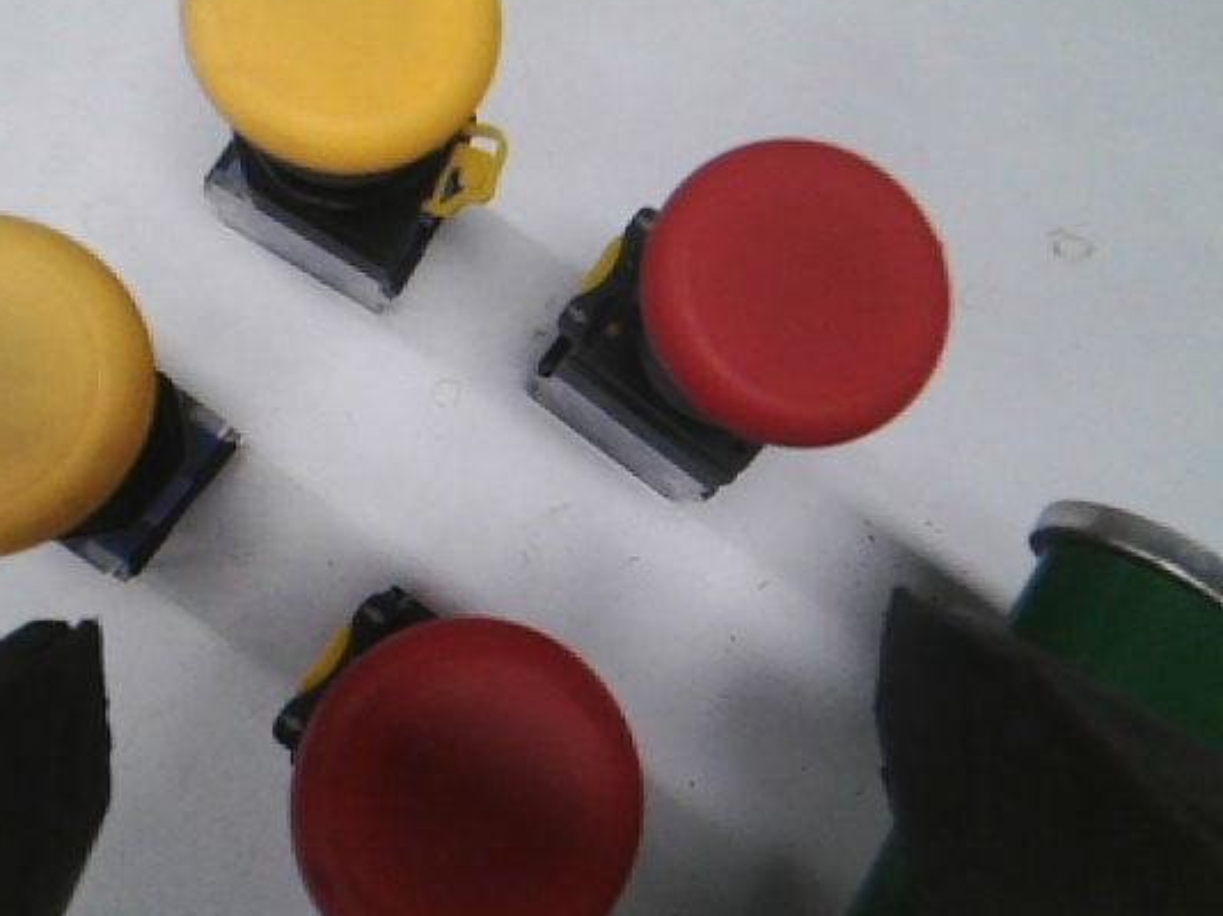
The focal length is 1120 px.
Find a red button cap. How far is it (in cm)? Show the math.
Position in the image: (793, 264)
Edges: (642, 293), (947, 293)
Apparent size = 947 - 642 = 305 px
Physical size ~ 3.8 cm
Distance = focal length * physical size / apparent size = 1120 * 3.8 / 305 = 14.0 cm
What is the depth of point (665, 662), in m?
0.201
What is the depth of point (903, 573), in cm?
20.9
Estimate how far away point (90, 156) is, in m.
0.200
